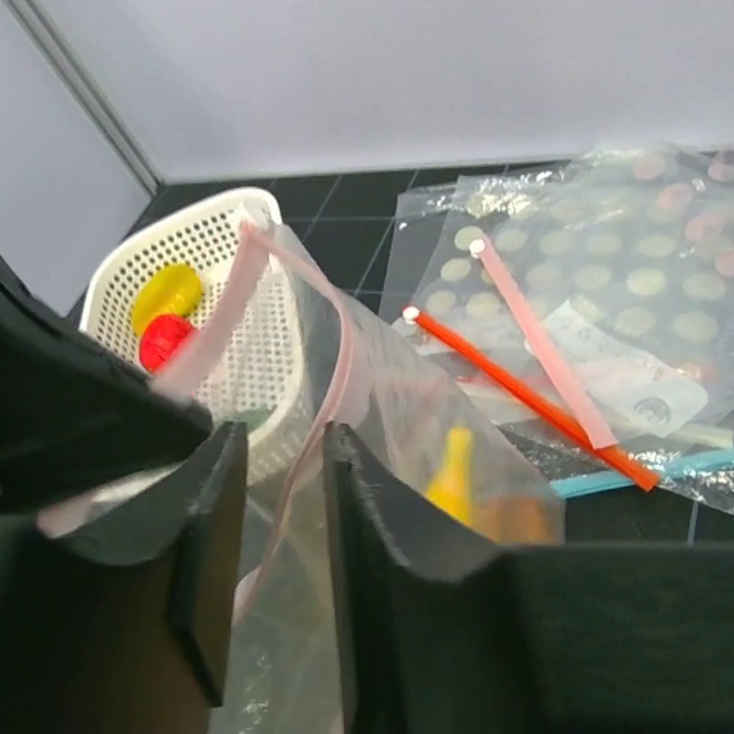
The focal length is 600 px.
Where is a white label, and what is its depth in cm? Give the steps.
Location: (653, 396)
Opposite edges: (547, 329), (688, 418)
Apparent size = √((688 - 547)² + (418 - 329)²) = 167 px
Actual size ≈ 12.2 cm
Distance = focal length · actual size / apparent size = 600 · 12.2 / 167 = 43.8 cm
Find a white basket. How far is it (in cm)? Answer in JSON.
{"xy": [198, 237], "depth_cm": 69.8}
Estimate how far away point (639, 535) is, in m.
0.382
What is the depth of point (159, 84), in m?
0.796
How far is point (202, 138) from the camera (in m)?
0.845
